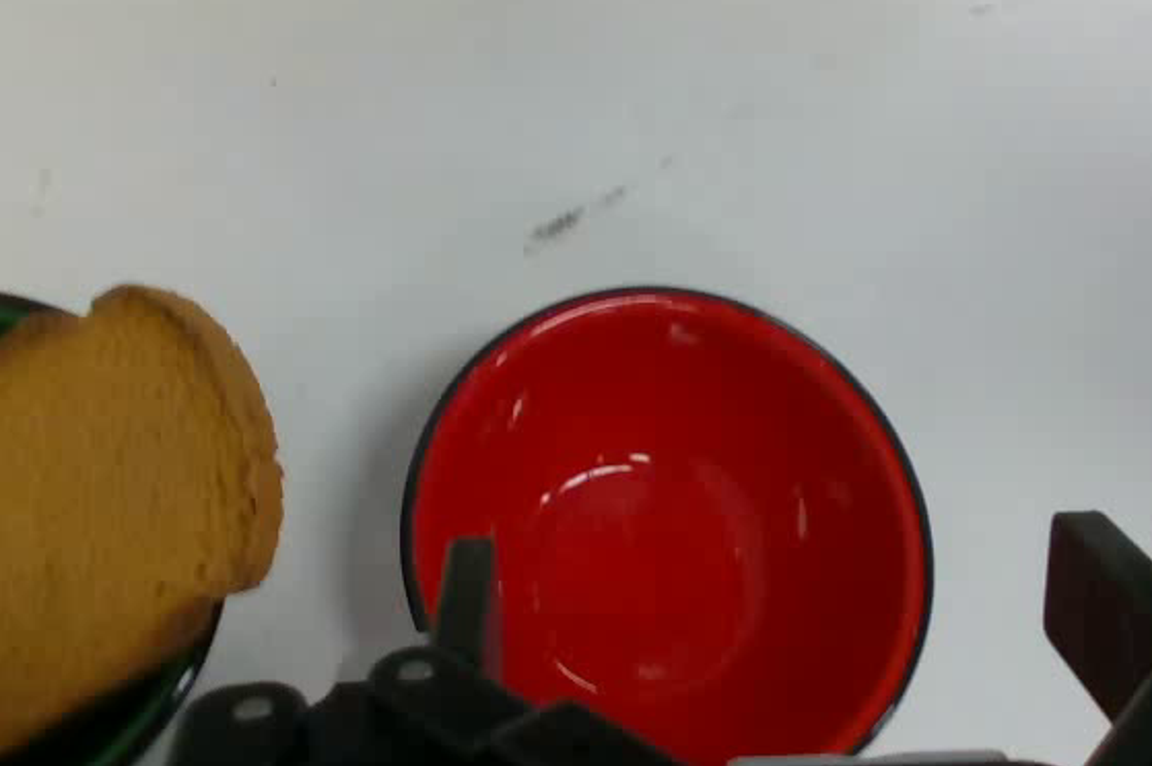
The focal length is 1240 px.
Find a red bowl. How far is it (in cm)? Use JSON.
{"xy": [695, 497], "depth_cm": 42.8}
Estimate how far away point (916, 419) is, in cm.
46.3
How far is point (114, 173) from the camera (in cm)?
45.2
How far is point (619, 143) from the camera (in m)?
0.486
